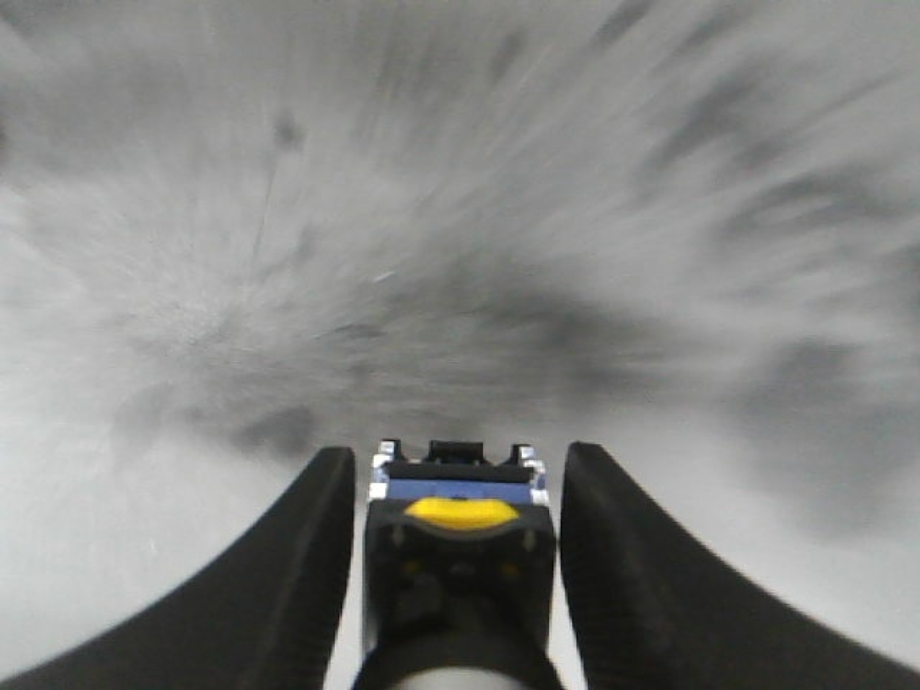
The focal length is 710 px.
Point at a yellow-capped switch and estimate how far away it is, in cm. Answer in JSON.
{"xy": [454, 513], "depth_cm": 9.8}
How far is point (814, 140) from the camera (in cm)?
20.7
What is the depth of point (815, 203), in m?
0.205
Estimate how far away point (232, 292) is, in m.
0.198
